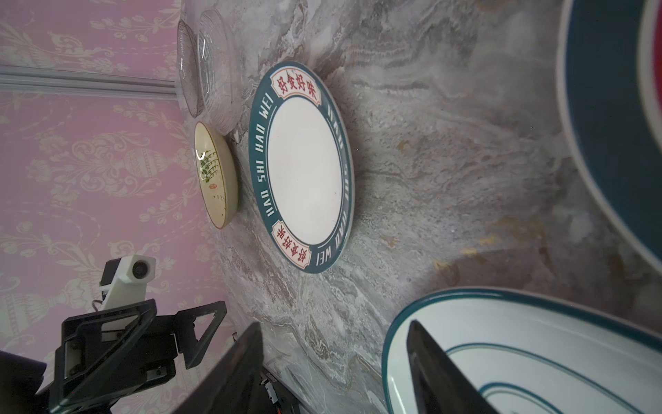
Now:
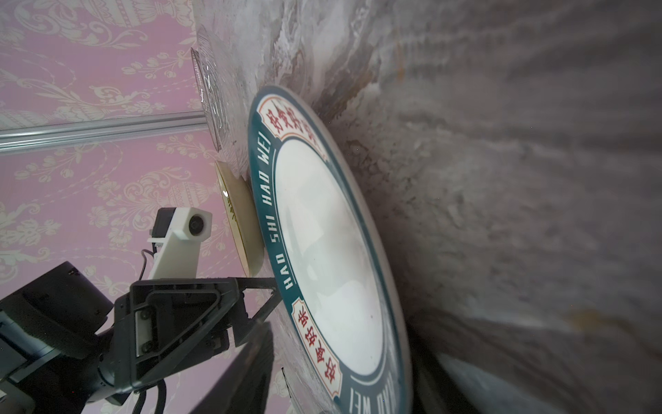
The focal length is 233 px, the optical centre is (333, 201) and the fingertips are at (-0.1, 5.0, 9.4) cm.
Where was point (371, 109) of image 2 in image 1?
[339, 79]
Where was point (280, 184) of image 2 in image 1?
[273, 133]
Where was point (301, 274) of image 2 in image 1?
[281, 201]
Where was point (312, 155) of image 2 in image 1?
[308, 106]
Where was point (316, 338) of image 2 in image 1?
[291, 242]
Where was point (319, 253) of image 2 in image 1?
[299, 175]
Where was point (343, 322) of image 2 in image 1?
[312, 215]
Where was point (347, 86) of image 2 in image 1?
[328, 67]
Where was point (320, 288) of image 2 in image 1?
[298, 198]
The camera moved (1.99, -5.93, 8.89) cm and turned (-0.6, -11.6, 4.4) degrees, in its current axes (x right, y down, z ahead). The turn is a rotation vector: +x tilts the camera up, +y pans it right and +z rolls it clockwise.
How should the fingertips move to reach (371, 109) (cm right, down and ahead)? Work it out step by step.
Match in image 1: (339, 79)
Lens distortion: small, but non-square pixels can throw off triangulation
Depth ≈ 8.0 cm
Right of the camera = (x - centre x) × depth / focal length = (371 - 333) × 8.0 / 233 = 1.3 cm
Down from the camera = (y - centre y) × depth / focal length = (109 - 201) × 8.0 / 233 = -3.2 cm
Offset = (right, down, depth) - fingertips = (1.3, -3.2, 8.0) - (-0.1, 5.0, 9.4) = (1.4, -8.2, -1.4) cm
Would closing now pinch that exact spot? no
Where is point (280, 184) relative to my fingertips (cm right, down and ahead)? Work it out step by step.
Match in image 1: (273, 133)
Lens distortion: small, but non-square pixels can throw off triangulation
Depth ≈ 16.1 cm
Right of the camera = (x - centre x) × depth / focal length = (280 - 333) × 16.1 / 233 = -3.7 cm
Down from the camera = (y - centre y) × depth / focal length = (184 - 201) × 16.1 / 233 = -1.2 cm
Offset = (right, down, depth) - fingertips = (-3.7, -1.2, 16.1) - (-0.1, 5.0, 9.4) = (-3.6, -6.2, 6.7) cm
Would closing now pinch that exact spot? no
